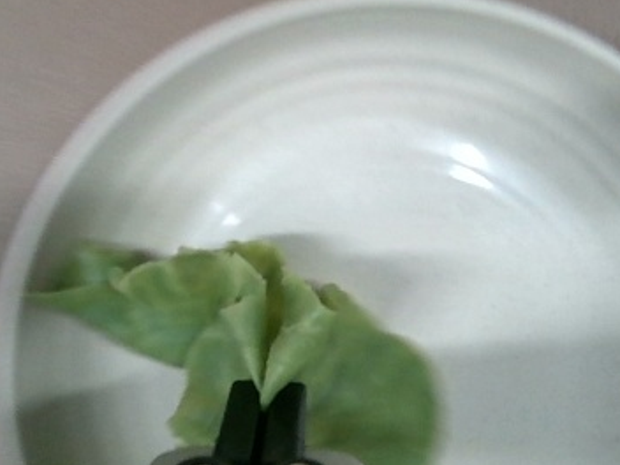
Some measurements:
Of point (x=85, y=111) and the beige plate at pixel (x=448, y=18), which one is farther from the camera? -> point (x=85, y=111)
nearer the camera? the green lettuce leaf at pixel (x=324, y=354) or point (x=30, y=182) -> green lettuce leaf at pixel (x=324, y=354)
Measure how far the beige plate at pixel (x=448, y=18) and the green lettuce leaf at pixel (x=324, y=354) are from each other. [metres] -> 0.088
What distance is point (x=578, y=261) from the camera at, in metres? -> 0.187
